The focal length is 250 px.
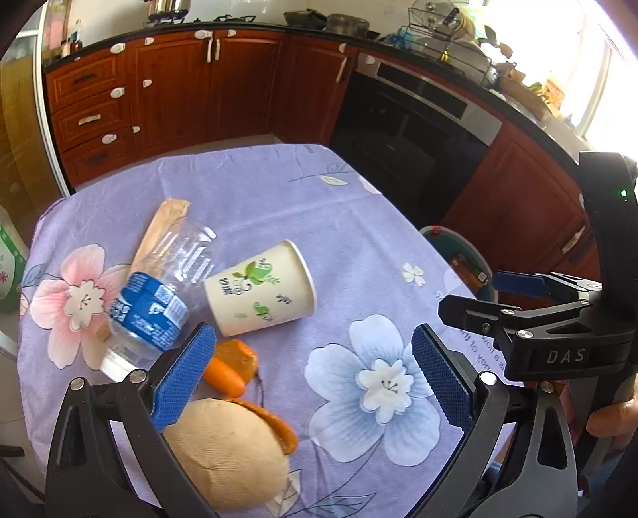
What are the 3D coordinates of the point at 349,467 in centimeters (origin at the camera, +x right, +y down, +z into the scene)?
(3.2, 17.8, 15.1)

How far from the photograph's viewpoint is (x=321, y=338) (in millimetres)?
227

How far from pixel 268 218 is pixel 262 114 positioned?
121.2cm

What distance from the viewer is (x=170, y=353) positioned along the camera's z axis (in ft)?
0.261

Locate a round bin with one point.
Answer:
(459, 247)

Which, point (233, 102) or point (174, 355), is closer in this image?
point (174, 355)

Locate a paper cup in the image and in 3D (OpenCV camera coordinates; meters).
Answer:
[258,286], at (-0.040, 0.020, 0.182)

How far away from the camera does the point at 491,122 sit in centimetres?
44.6

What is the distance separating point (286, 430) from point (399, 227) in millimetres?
321

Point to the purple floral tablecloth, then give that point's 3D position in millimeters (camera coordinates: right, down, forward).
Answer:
[279,191], at (-49, -103, 353)

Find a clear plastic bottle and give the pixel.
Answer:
(156,295)

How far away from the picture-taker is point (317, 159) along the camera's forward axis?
1.456ft

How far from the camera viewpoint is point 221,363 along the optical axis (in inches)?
6.89

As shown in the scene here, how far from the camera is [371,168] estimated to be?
883 mm

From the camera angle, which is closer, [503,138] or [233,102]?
[503,138]

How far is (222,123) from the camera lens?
1.112 meters

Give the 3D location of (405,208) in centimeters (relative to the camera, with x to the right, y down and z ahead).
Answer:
(33.6, -18.5, 82.1)

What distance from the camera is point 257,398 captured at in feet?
0.582

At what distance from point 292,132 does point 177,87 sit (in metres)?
0.668

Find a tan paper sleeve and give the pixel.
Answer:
(159,231)

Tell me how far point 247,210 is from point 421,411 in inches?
12.43

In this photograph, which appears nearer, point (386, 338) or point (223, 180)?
point (386, 338)
